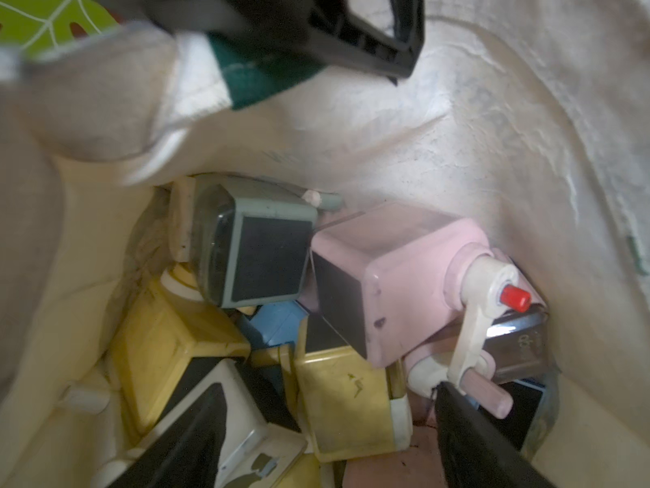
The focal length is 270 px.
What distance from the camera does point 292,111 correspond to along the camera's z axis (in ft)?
0.304

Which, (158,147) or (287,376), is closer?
(158,147)

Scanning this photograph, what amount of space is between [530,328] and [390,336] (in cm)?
9.0

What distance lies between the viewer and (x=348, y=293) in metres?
0.130

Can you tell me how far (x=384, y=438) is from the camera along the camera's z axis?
16.5 centimetres

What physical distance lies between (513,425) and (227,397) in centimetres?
20.3

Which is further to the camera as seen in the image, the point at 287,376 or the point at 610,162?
the point at 287,376

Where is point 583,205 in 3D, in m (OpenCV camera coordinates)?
(0.096, -0.013, 0.100)

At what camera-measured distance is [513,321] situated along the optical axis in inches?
5.96

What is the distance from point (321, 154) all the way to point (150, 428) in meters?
0.154

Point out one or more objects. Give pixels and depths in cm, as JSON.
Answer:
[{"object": "yellow pencil sharpener", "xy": [343, 397], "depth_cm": 15.7}]

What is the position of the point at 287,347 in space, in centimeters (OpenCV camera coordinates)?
(-2.7, 6.8, 19.4)

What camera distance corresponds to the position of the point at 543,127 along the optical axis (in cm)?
10.4

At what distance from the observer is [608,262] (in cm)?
9.7

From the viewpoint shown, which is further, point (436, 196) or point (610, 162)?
point (436, 196)

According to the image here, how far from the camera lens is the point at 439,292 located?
5.43 inches

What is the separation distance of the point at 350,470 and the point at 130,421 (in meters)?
0.134

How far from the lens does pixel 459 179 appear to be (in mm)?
167
